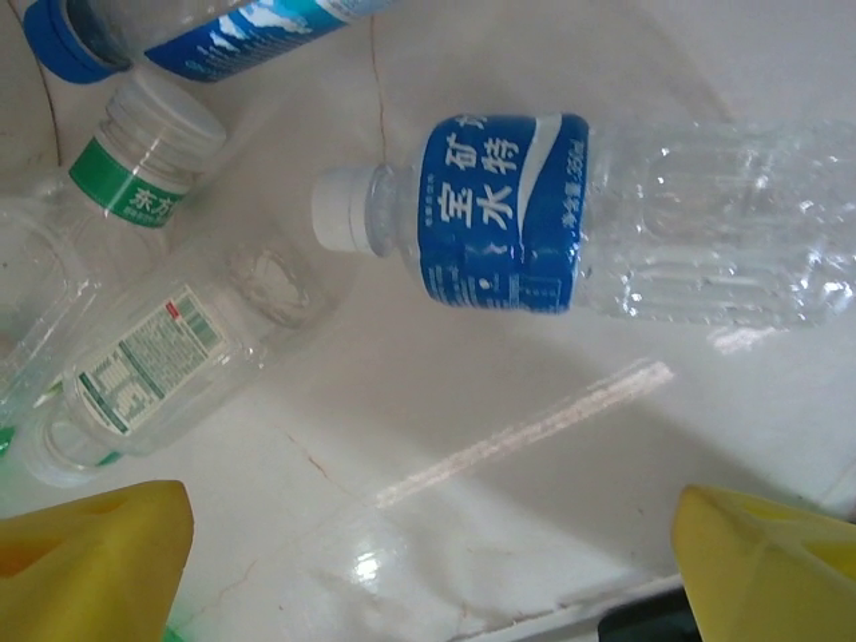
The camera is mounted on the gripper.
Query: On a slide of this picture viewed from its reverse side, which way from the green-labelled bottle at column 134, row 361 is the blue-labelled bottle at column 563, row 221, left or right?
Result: Left
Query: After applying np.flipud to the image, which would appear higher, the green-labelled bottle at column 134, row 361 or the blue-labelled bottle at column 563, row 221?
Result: The green-labelled bottle
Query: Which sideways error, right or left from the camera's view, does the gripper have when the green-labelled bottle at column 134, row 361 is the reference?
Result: Right
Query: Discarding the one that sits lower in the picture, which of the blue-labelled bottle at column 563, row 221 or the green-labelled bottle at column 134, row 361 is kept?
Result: The blue-labelled bottle
